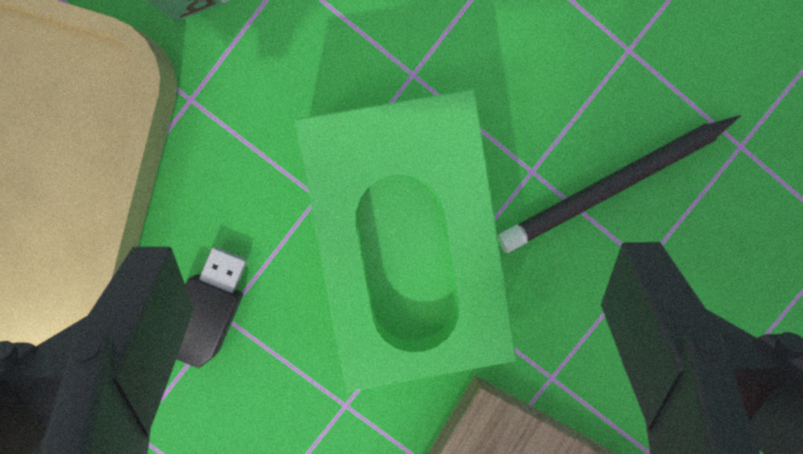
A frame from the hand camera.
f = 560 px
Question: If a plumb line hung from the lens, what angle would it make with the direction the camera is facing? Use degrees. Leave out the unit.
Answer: 6

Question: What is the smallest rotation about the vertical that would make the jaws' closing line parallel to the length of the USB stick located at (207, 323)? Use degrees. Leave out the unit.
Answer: 66

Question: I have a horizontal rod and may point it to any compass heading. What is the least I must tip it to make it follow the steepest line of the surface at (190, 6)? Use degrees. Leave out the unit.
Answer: 90

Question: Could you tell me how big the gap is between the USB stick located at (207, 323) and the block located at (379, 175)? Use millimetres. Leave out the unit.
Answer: 28

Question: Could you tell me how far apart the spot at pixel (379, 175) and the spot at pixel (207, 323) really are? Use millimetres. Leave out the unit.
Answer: 79

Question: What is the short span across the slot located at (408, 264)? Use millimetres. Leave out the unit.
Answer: 27

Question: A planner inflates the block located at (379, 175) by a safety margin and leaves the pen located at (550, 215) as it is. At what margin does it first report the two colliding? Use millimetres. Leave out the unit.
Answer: 5

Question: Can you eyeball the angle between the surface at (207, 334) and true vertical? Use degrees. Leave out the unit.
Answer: 90

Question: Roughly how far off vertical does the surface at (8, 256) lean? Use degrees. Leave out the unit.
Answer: 90

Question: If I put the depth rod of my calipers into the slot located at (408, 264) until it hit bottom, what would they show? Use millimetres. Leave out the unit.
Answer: 12

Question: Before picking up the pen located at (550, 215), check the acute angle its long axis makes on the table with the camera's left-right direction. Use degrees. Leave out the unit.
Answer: 28

